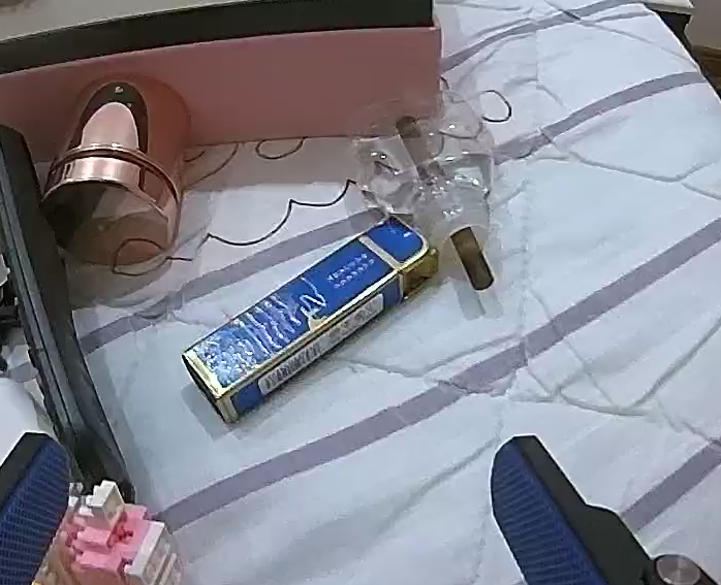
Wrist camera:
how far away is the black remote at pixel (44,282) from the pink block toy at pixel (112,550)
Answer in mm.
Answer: 77 mm
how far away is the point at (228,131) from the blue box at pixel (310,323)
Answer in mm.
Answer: 95 mm
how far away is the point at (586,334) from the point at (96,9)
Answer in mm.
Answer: 288 mm
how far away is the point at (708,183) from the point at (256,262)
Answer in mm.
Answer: 174 mm
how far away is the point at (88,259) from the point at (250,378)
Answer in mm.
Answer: 84 mm
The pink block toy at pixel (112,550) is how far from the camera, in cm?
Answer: 12.6 cm
